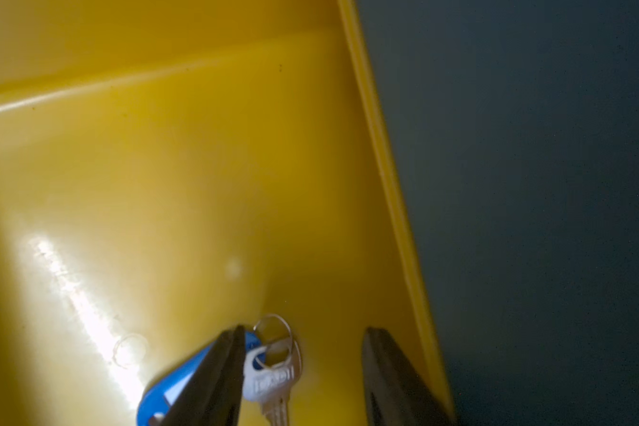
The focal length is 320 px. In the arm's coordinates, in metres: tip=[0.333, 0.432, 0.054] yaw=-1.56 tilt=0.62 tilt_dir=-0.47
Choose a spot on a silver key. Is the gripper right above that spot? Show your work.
Silver key: at (274, 384)
Going straight down, the gripper lands at: (269, 310)
Offset right in the picture ~ 0.002 m
Offset up in the picture ~ -0.024 m
Picture right, in the arm's axes = (cos(yaw), sin(yaw)) = (cos(-1.56), sin(-1.56)) = (0.011, -1.000)
Picture up, in the arm's axes = (-sin(yaw), cos(yaw)) = (1.000, 0.011)
Move = offset right * picture right + offset up * picture up = 0.002 * (0.011, -1.000) + (-0.024) * (1.000, 0.011) = (-0.024, -0.002) m
Target = tip + move = (0.333, 0.432) + (-0.024, -0.002) = (0.309, 0.430) m
Distance to move = sqrt((-0.024)**2 + (-0.002)**2) = 0.024 m
Lined up (within 0.02 m)? 0.024 >= 0.02, so no
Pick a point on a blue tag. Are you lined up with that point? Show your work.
Blue tag: at (158, 402)
Going straight down, the gripper lands at: (269, 310)
Offset right in the picture ~ -0.040 m
Offset up in the picture ~ -0.027 m
Picture right, in the arm's axes = (cos(yaw), sin(yaw)) = (cos(-1.56), sin(-1.56)) = (0.011, -1.000)
Picture up, in the arm's axes = (-sin(yaw), cos(yaw)) = (1.000, 0.011)
Move = offset right * picture right + offset up * picture up = -0.040 * (0.011, -1.000) + (-0.027) * (1.000, 0.011) = (-0.027, 0.040) m
Target = tip + move = (0.333, 0.432) + (-0.027, 0.040) = (0.306, 0.472) m
Distance to move = sqrt((-0.027)**2 + 0.040**2) = 0.048 m
Lined up (within 0.02 m)? 0.048 >= 0.02, so no
